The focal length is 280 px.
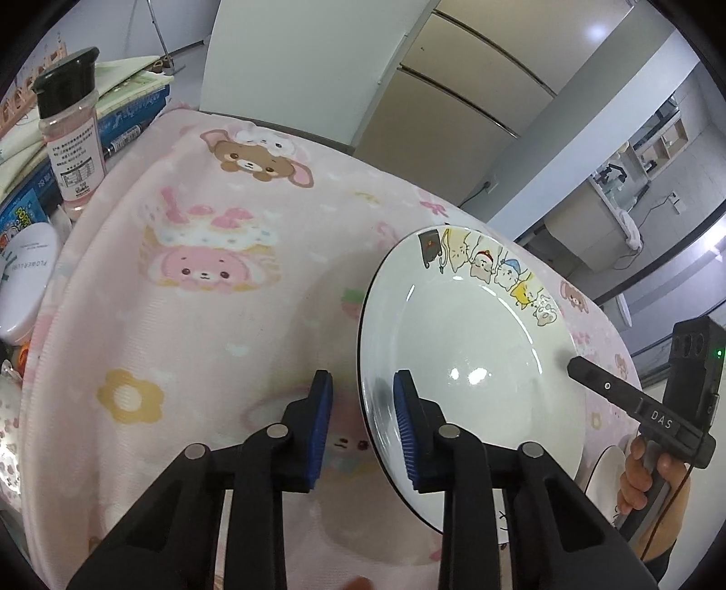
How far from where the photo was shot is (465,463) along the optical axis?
0.206 feet

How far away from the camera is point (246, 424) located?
10.4 cm

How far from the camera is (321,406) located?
0.092m

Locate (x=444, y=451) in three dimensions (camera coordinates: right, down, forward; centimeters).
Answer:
(2.4, 4.2, 7.1)

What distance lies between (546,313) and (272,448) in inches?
9.01

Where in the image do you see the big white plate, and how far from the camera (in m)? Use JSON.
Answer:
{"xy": [472, 363], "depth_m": 0.171}

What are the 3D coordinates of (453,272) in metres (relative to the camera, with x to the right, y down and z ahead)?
(0.063, -0.024, 0.186)

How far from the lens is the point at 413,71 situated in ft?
2.134

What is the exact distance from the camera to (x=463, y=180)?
102.1cm

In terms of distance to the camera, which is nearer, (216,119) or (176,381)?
(176,381)

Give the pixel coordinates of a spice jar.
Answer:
[72, 136]

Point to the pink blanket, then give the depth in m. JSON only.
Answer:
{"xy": [204, 317], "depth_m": 0.116}

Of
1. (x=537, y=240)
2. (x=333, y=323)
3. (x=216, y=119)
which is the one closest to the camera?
(x=333, y=323)

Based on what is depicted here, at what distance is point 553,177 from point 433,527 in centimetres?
141.3

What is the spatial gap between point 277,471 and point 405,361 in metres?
0.097

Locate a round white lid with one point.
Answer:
(27, 281)

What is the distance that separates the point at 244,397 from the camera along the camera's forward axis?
10.9cm

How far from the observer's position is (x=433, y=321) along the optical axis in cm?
16.8

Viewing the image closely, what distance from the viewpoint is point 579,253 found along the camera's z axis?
1365 millimetres

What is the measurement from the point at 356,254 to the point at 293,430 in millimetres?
117

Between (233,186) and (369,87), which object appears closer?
(233,186)
